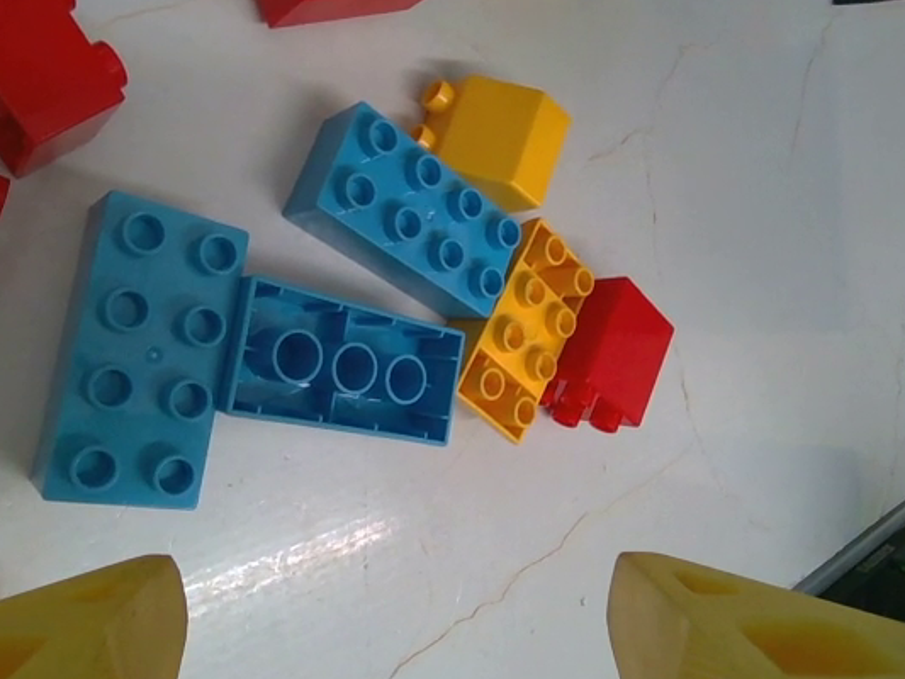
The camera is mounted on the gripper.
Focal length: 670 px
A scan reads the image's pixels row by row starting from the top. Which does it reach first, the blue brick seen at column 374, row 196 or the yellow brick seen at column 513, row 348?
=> the blue brick
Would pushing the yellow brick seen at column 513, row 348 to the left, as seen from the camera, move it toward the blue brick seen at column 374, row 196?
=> yes
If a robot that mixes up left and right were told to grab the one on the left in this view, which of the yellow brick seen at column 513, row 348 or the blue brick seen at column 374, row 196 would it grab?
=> the yellow brick
